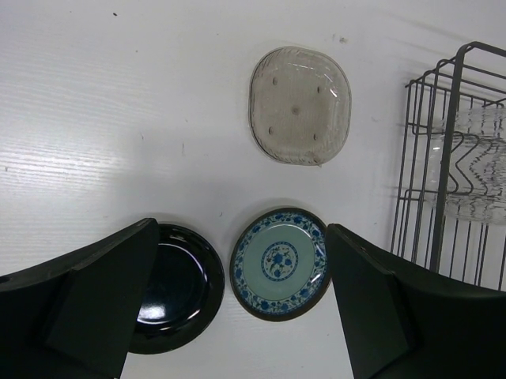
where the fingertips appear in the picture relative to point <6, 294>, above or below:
above
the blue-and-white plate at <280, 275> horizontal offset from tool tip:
right: 0.042 metres
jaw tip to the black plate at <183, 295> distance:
0.252 metres
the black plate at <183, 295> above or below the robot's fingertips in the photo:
below
